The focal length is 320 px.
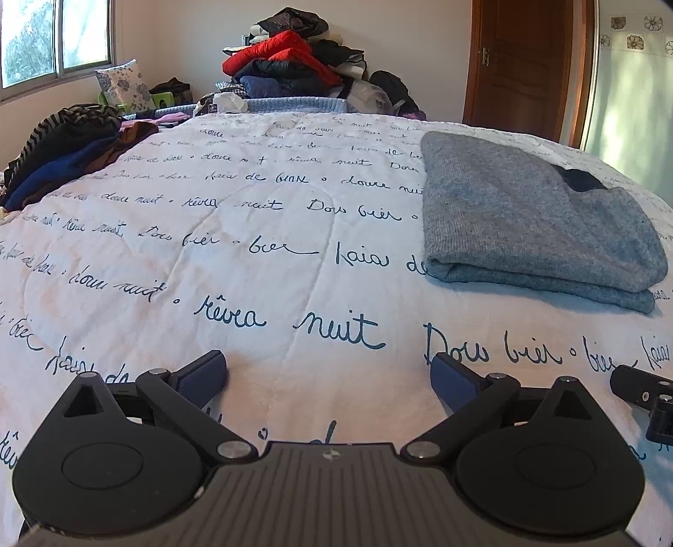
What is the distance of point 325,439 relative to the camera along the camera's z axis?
10.4cm

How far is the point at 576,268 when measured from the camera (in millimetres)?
158

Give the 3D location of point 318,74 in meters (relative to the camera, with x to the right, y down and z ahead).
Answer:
(-0.100, -1.172, 1.645)

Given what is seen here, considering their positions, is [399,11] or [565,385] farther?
[399,11]

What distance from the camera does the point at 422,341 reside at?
145 mm

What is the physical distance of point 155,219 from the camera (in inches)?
9.64

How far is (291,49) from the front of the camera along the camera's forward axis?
1.470m

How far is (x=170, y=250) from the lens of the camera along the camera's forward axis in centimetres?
20.5

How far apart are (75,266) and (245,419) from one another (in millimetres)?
197

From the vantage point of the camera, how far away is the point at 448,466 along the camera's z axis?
0.183 ft

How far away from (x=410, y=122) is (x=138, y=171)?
0.535 metres

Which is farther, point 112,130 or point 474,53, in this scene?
point 474,53

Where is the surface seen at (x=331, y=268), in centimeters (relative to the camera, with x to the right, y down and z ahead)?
(-0.3, -0.3, 19.1)

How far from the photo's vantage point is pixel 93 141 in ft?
1.372

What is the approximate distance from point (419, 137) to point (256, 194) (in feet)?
1.177

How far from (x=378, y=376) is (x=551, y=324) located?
0.106 meters

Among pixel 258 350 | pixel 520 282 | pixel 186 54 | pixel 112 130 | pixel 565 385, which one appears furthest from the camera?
pixel 186 54

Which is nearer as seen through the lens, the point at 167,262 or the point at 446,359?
the point at 446,359

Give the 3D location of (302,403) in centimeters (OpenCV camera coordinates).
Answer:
(-1.3, 5.0, 11.8)

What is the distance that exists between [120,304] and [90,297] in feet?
0.102

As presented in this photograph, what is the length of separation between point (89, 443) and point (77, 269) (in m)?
0.206

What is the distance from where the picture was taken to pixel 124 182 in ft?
1.079

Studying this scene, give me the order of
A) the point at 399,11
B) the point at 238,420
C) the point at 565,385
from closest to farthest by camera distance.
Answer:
the point at 565,385
the point at 238,420
the point at 399,11
